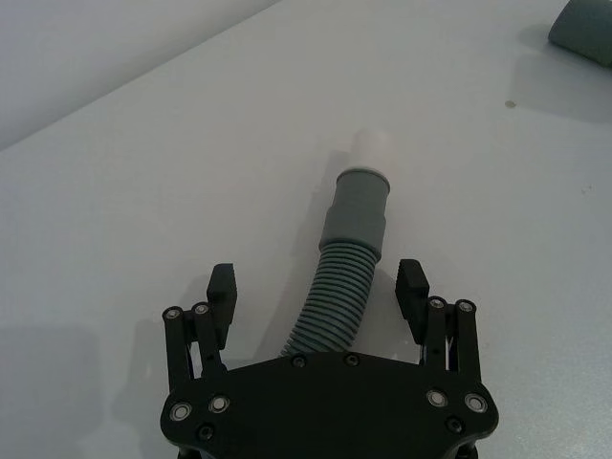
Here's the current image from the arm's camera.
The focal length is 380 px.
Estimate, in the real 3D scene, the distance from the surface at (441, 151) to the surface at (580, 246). Estimated: 8.3 cm.
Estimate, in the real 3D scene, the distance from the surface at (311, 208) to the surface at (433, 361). Estimated: 10.0 cm.
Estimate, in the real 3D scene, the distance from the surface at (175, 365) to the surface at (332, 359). Estimated: 5.4 cm.
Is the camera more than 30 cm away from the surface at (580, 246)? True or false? false
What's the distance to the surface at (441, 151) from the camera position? Somewhere near 20.9 cm.
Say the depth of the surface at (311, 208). Its depth is about 19.8 cm.
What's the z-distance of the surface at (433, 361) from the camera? Roughly 12.5 cm.
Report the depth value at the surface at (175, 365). It's about 12.6 cm away.
